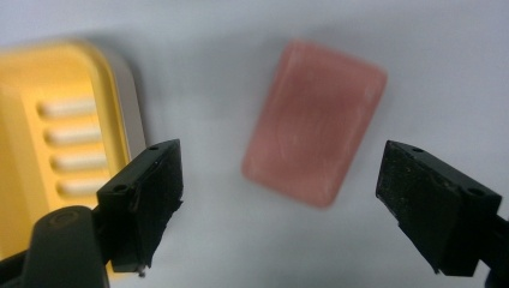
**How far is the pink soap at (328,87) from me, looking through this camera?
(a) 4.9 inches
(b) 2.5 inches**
(a)

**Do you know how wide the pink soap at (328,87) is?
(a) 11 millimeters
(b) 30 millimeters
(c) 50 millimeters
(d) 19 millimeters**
(c)

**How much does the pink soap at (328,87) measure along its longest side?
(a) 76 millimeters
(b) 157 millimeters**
(a)

